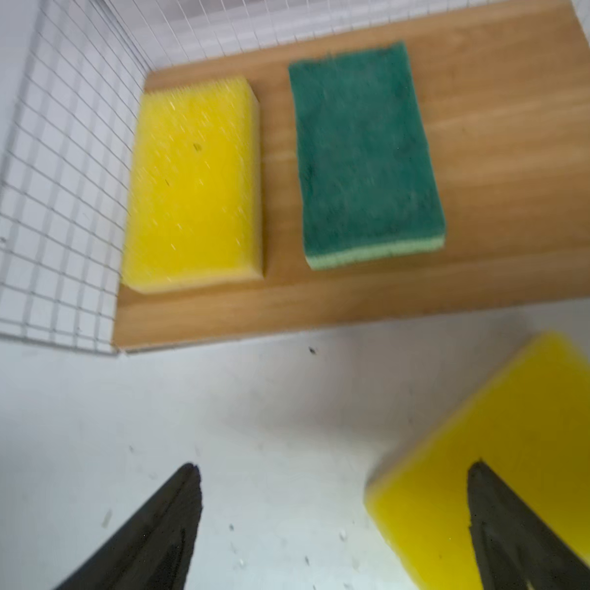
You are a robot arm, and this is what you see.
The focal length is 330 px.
Operator: For the gripper to distance itself from the loose yellow sponge at <543, 439>, does it need to move left or right?
Robot: left
Operator: down or up in the image to keep the gripper away from the green sponge at <365, 153>?
Robot: down
Operator: Horizontal direction for moving the loose yellow sponge at <543, 439> to the green sponge at <365, 153>? (left/right)
Robot: left
